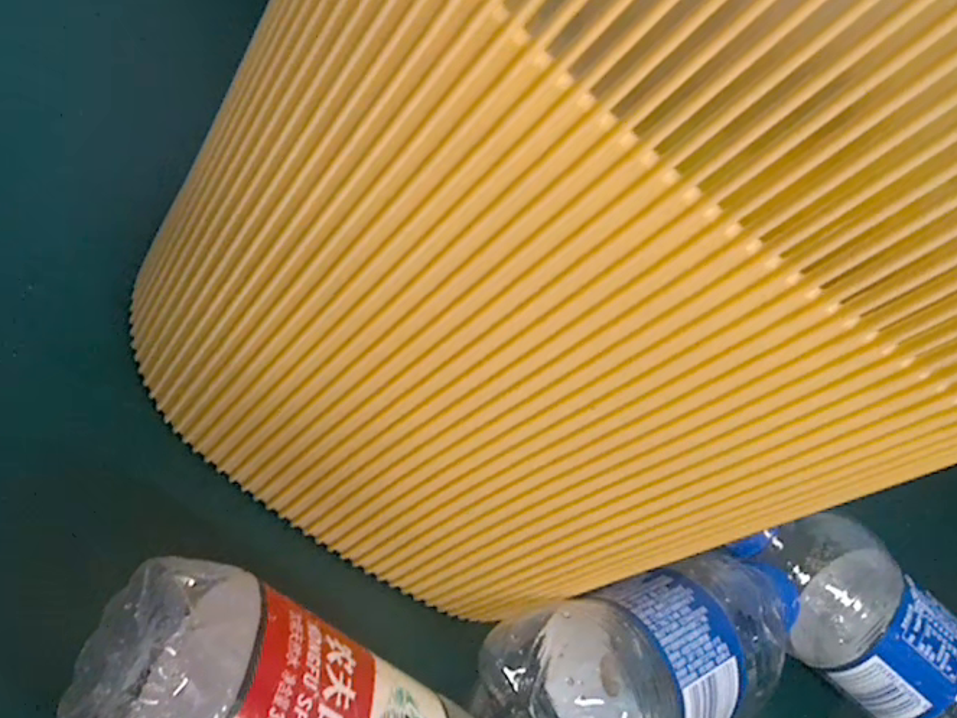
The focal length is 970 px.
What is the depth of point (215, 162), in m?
0.274
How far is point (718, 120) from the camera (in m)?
0.176
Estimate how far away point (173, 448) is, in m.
0.325
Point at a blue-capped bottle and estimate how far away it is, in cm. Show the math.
Location: (912, 663)
Endpoints: (849, 696), (934, 600)
Apparent span = √((934 − 849)² + (696 − 600)²) = 128 px
Physical span ≈ 5.1 cm
Depth = focal length × physical span ÷ apparent span = 970 × 5.1 ÷ 128 = 38.6 cm
